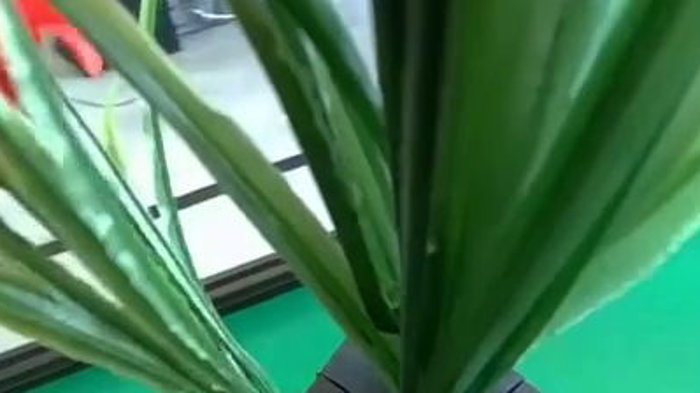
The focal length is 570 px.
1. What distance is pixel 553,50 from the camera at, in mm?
65
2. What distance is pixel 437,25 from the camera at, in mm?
63
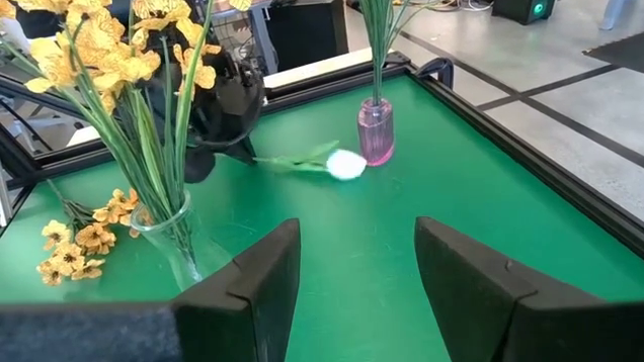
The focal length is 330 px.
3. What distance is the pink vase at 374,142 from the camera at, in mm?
440
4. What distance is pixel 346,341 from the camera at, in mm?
291
